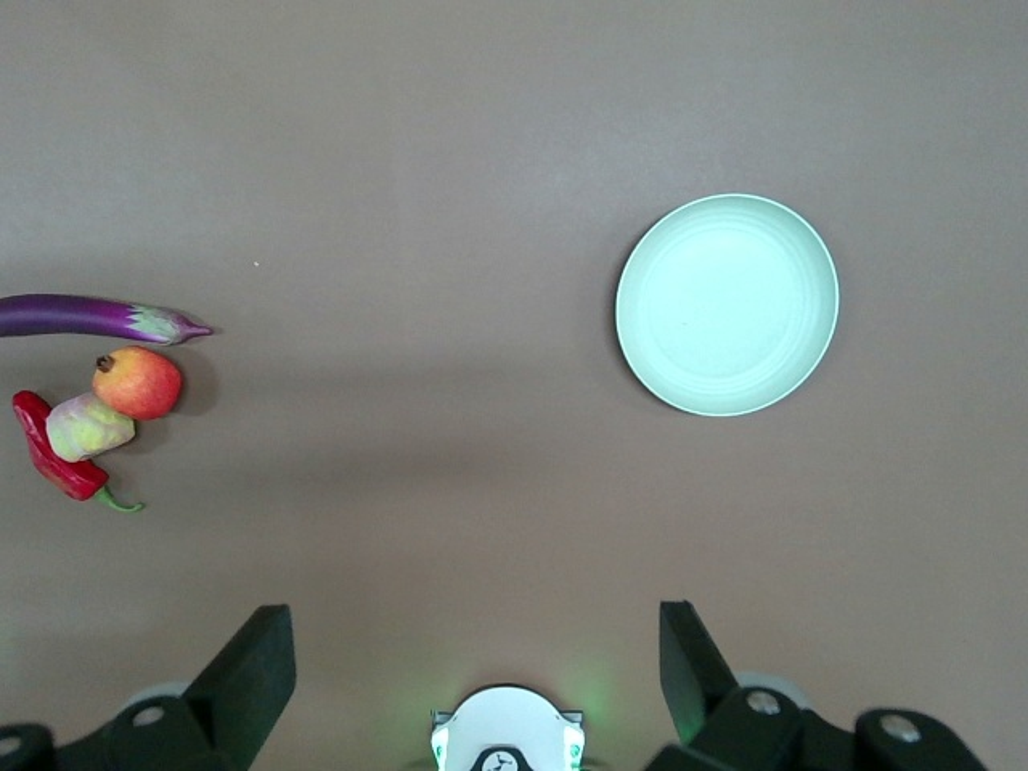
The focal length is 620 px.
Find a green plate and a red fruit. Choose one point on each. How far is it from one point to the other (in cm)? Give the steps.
Green plate: at (726, 312), depth ≈ 64.3 cm
Red fruit: at (137, 381), depth ≈ 63.0 cm
Offset in the image plane ≈ 60.9 cm
Depth offset = 64.3 - 63.0 = 1.3 cm
Total distance = √(offset in the image plane² + depth offset²) = √(60.9² + 1.3²) = 60.9 cm
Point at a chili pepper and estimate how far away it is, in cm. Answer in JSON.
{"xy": [81, 481], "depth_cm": 68.3}
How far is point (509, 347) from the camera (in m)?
0.67
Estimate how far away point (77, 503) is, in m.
0.73
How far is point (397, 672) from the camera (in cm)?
75.8
